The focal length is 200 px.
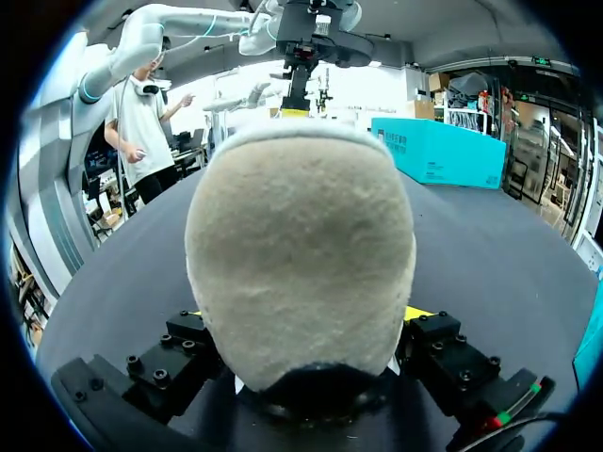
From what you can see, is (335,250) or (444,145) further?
(444,145)

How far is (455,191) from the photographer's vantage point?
335mm

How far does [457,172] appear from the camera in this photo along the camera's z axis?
349 mm

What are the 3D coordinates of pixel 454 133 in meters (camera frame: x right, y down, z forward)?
(0.294, -0.208, 0.301)

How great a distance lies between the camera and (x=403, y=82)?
3250mm

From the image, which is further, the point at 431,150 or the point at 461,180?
the point at 461,180

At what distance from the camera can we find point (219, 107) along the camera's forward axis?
146.3 centimetres

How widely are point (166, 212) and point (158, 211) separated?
0.035 m

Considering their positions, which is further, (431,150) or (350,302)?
(431,150)

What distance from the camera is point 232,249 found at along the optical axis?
0.047 m

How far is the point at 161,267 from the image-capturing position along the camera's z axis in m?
0.172

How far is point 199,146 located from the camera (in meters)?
1.843

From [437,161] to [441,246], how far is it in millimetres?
252

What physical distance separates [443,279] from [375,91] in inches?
178.12

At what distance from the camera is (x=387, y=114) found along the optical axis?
11.372ft

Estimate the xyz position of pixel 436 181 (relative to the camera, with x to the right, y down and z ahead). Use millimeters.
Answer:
(265, -110, 362)

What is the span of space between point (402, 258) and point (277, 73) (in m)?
1.662
